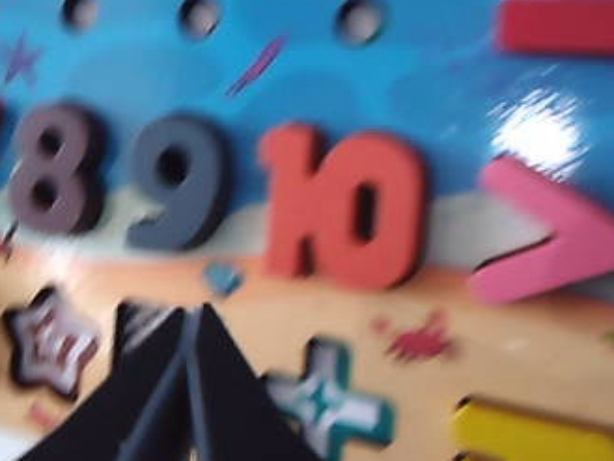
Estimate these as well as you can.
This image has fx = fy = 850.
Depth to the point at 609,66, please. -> about 0.19 m
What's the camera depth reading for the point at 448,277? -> about 0.21 m
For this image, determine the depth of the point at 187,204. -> about 0.22 m
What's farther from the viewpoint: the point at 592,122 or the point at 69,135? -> the point at 69,135
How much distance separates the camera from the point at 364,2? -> about 0.22 m
